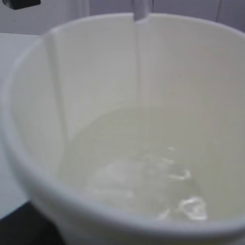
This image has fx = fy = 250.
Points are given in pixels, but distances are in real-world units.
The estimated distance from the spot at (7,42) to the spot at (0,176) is 38.5 centimetres.
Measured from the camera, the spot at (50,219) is 7.6 centimetres away.
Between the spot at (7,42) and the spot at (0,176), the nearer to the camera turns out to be the spot at (0,176).
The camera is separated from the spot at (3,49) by 51.6 centimetres.
